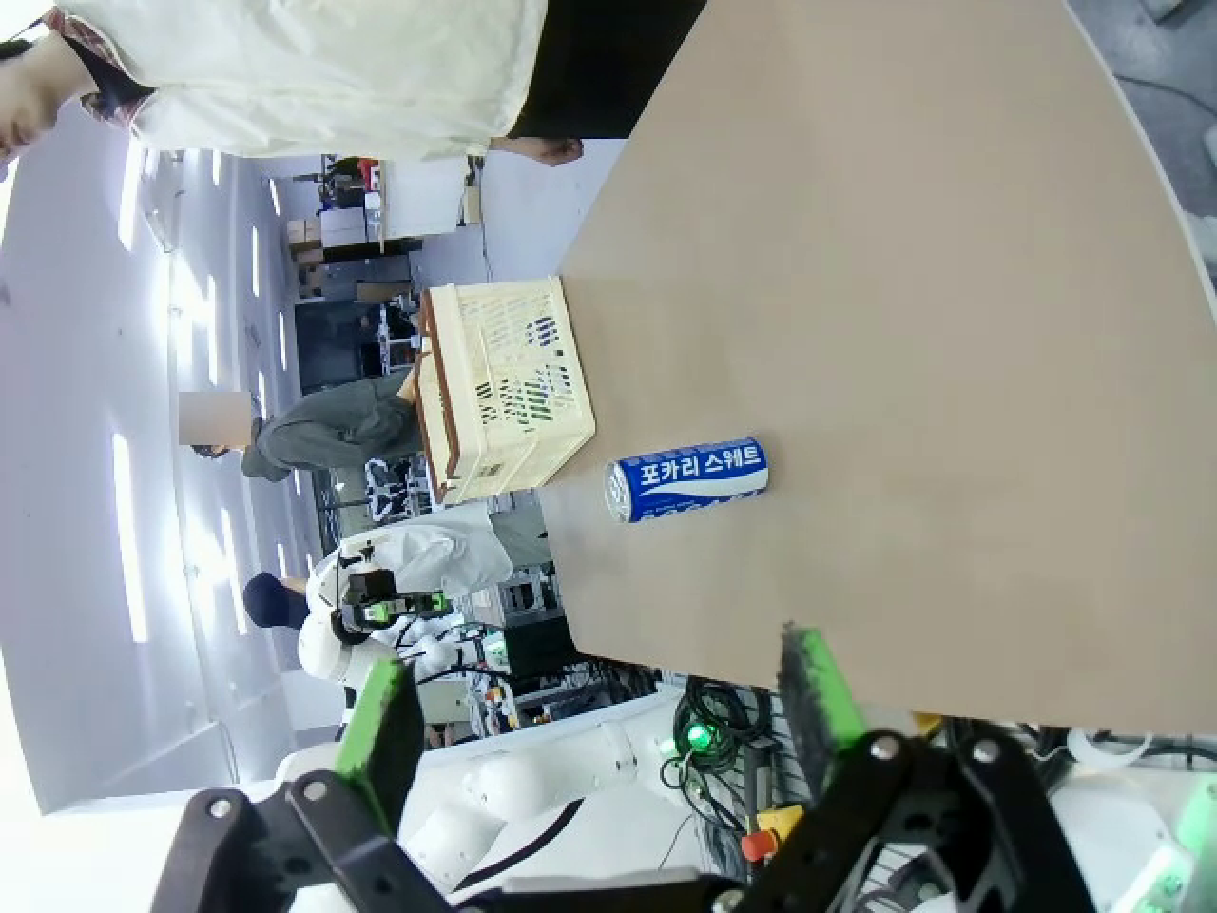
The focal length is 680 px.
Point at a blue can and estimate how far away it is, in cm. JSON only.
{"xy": [649, 485], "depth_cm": 54.2}
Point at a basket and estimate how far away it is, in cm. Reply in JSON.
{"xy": [504, 407], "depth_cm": 91.8}
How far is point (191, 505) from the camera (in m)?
4.087
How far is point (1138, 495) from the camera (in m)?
0.258
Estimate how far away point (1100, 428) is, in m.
0.276
